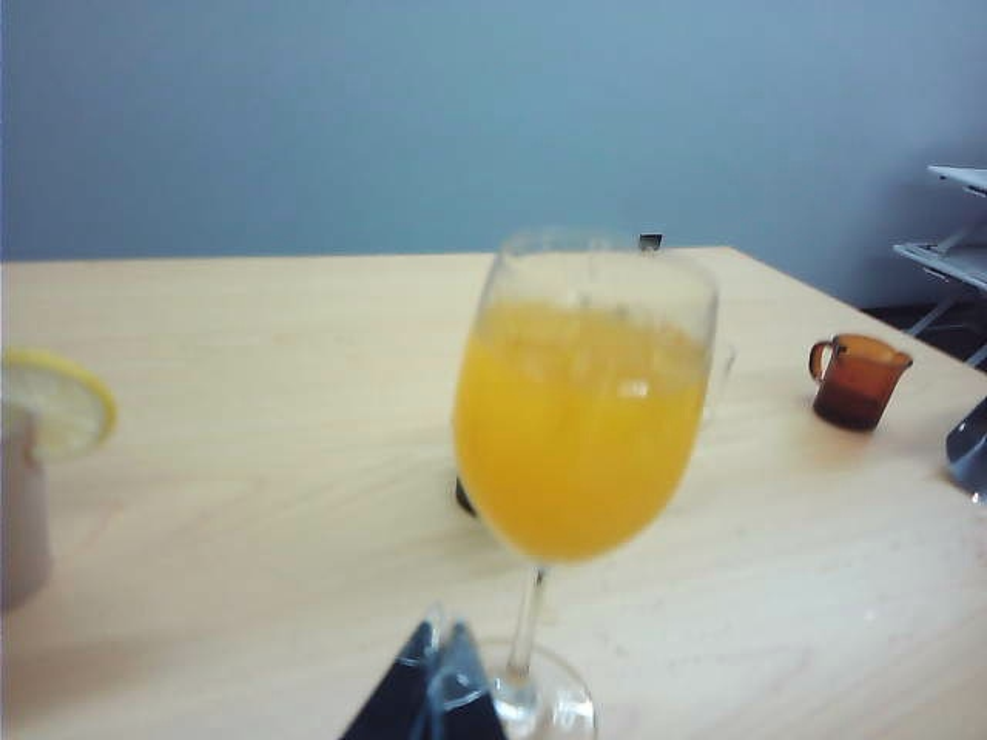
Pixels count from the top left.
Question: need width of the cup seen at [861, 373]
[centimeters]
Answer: 6.9 centimeters

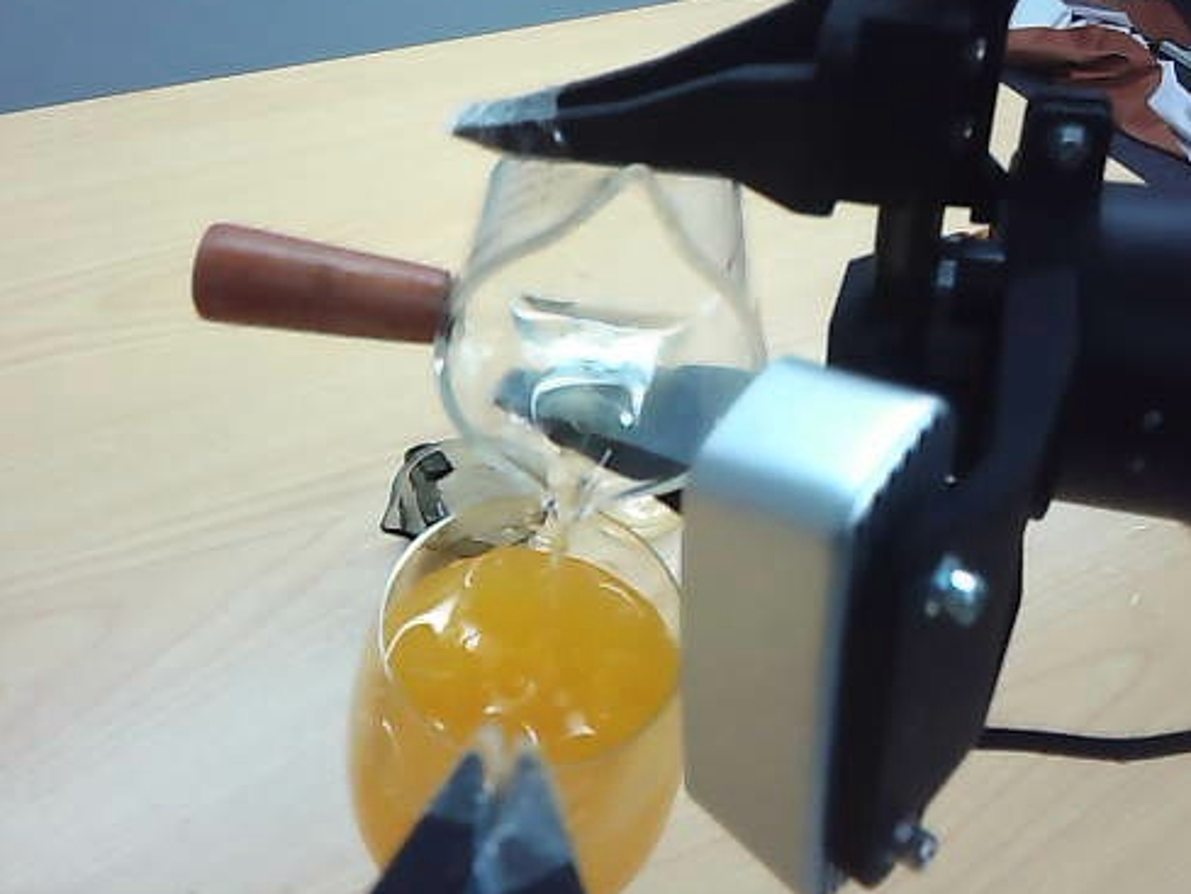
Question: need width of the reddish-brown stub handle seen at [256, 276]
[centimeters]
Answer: 1.6 centimeters

